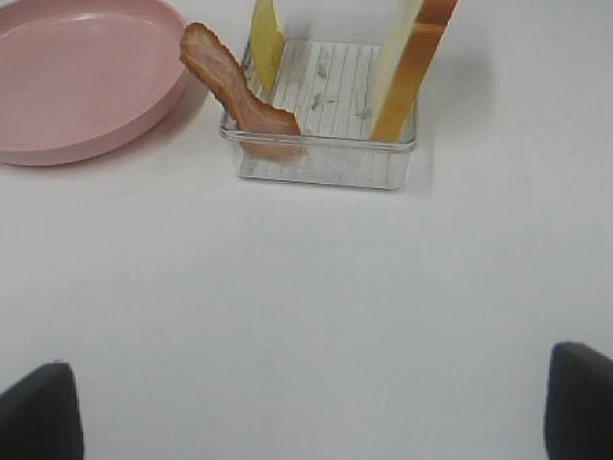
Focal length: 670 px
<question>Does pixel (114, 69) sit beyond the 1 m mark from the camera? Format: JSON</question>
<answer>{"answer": false}</answer>
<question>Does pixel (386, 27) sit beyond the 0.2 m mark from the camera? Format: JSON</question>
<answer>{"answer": true}</answer>
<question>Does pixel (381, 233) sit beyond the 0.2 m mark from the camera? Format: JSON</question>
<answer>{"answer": true}</answer>
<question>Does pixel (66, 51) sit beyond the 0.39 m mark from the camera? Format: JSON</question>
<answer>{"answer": true}</answer>
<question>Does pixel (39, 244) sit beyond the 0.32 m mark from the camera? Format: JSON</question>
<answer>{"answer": true}</answer>
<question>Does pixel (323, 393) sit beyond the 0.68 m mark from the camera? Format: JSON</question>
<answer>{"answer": false}</answer>
